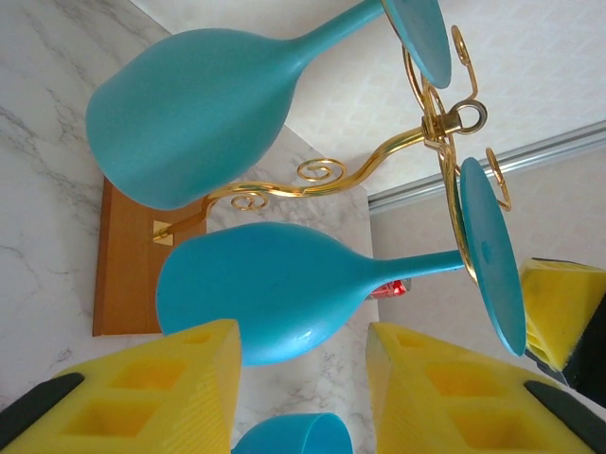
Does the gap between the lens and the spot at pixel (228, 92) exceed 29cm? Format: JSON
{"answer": false}
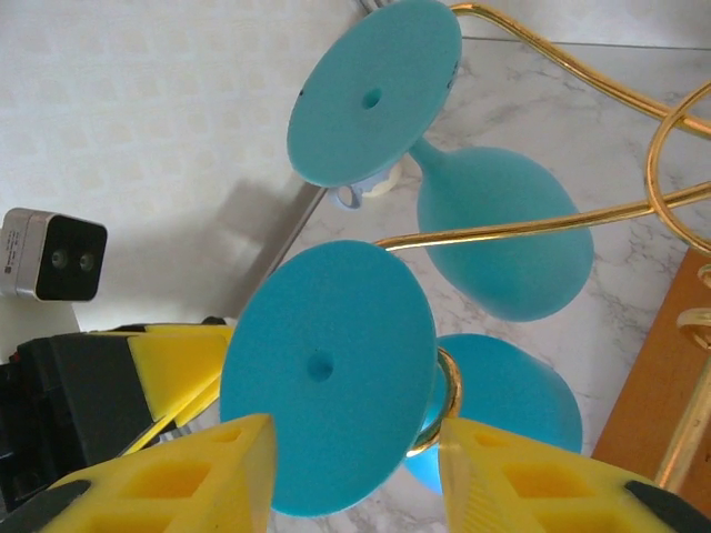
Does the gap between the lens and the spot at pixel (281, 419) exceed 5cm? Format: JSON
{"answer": true}
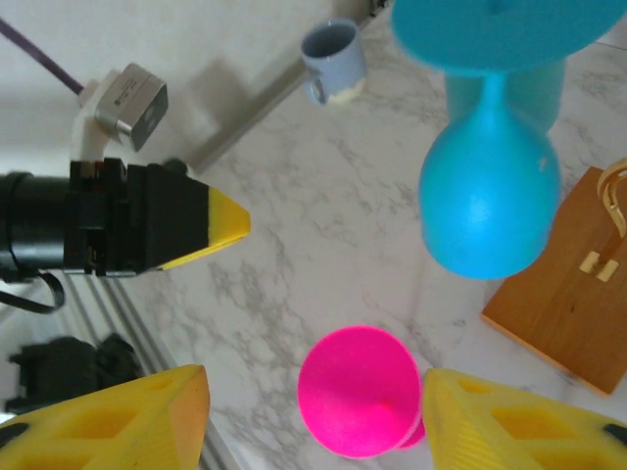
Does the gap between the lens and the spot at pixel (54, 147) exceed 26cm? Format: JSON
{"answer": true}
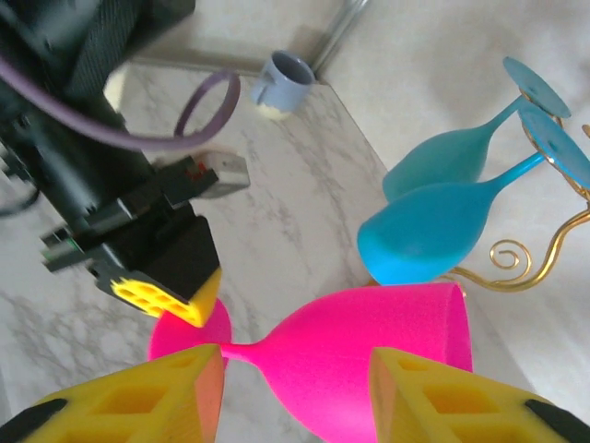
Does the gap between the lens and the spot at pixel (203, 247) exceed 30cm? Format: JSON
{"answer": false}
